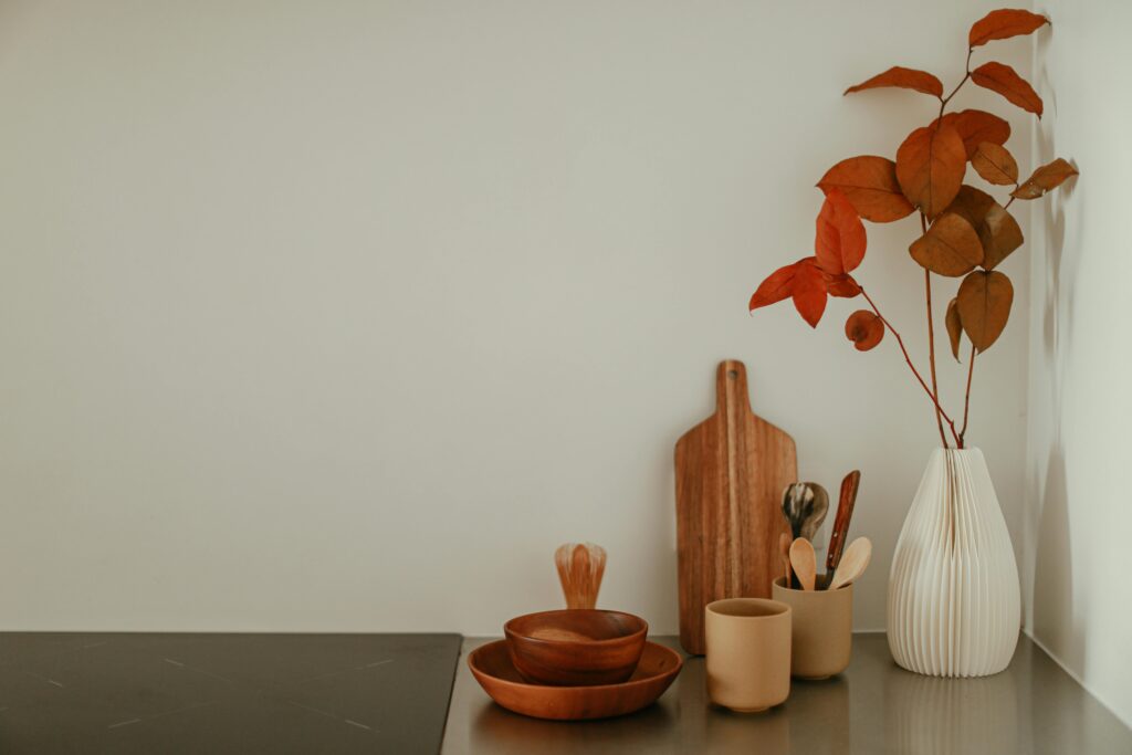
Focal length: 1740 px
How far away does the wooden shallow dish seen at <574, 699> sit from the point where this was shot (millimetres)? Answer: 1806 mm
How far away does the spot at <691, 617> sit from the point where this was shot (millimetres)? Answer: 2054 mm
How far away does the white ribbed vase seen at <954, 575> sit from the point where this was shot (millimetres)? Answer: 1921 mm
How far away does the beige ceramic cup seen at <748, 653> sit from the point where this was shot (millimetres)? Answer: 1823 mm
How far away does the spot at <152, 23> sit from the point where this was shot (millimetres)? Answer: 2103 mm
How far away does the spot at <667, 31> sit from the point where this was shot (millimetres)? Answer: 2090 mm
